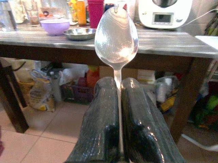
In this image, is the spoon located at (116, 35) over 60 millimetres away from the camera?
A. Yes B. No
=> A. Yes
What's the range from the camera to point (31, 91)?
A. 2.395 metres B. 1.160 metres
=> B. 1.160 metres
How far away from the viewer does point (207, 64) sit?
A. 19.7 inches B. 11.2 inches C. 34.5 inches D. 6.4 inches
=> A. 19.7 inches
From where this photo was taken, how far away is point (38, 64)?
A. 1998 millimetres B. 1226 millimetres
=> B. 1226 millimetres
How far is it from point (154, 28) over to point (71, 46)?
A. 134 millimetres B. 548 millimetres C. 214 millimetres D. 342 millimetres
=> B. 548 millimetres
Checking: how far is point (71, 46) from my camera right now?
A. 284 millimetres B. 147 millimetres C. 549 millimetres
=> C. 549 millimetres
